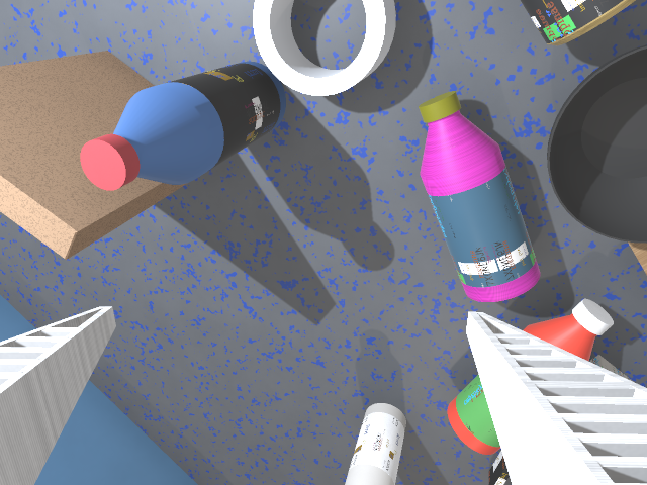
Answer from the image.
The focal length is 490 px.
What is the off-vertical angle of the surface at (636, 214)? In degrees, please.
28
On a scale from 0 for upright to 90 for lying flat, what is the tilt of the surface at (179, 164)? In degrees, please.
26
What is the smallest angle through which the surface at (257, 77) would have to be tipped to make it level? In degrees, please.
90
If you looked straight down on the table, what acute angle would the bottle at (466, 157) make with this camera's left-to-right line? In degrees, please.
65
